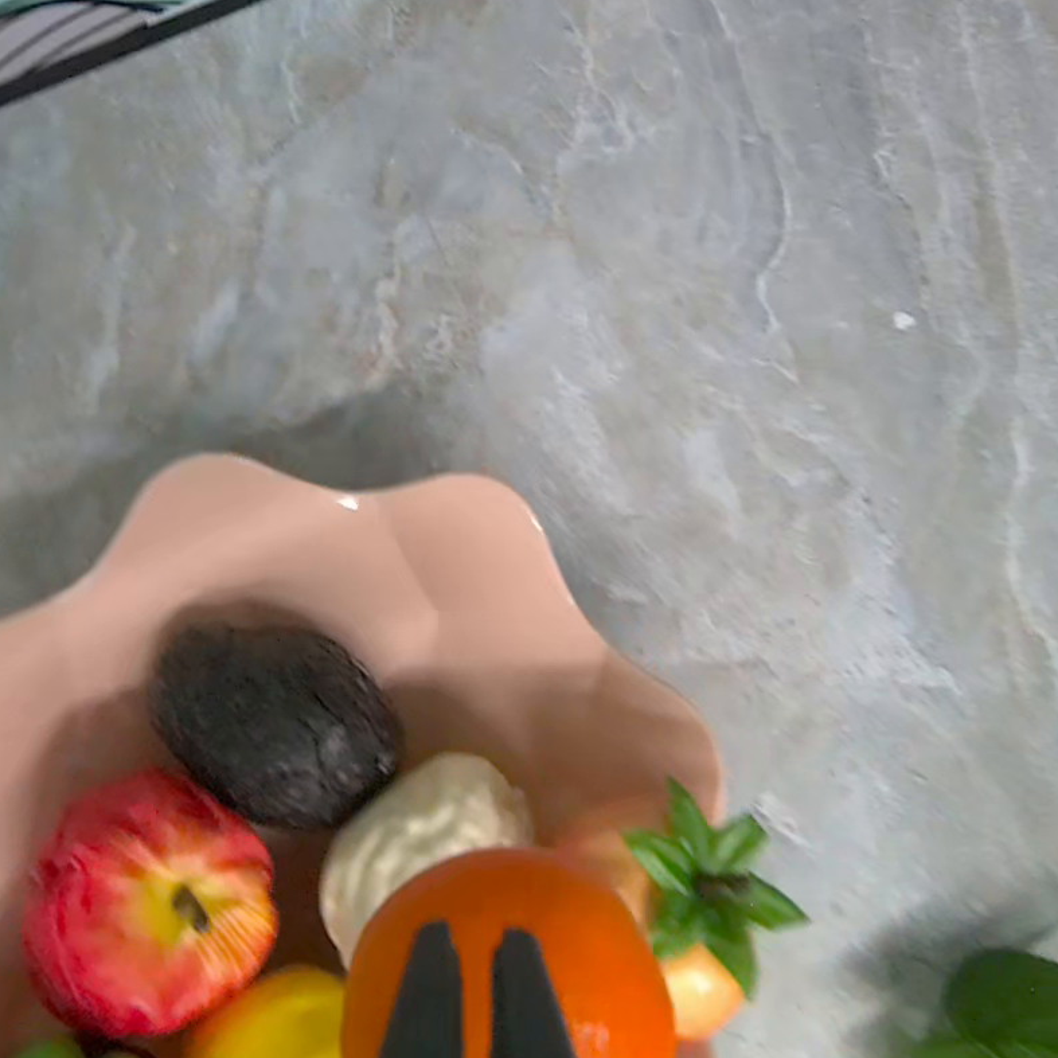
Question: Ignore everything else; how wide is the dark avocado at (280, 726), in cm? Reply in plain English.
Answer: The dark avocado at (280, 726) is approximately 7.4 cm in width.

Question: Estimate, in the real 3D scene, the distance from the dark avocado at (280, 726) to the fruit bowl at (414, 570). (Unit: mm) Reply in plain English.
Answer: Going straight from the dark avocado at (280, 726) to the fruit bowl at (414, 570) covers 66 mm.

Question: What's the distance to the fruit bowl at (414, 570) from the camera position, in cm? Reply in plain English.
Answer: The fruit bowl at (414, 570) lies at roughly 30.5 cm from the camera.

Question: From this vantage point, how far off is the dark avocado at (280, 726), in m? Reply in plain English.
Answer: The camera sees the dark avocado at (280, 726) at a depth of 0.266 m.

